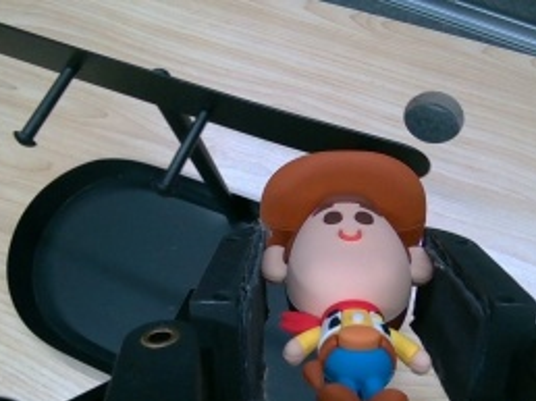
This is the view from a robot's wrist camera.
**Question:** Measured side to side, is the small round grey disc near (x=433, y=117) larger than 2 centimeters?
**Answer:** yes

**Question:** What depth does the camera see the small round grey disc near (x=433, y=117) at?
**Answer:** 38.4 centimeters

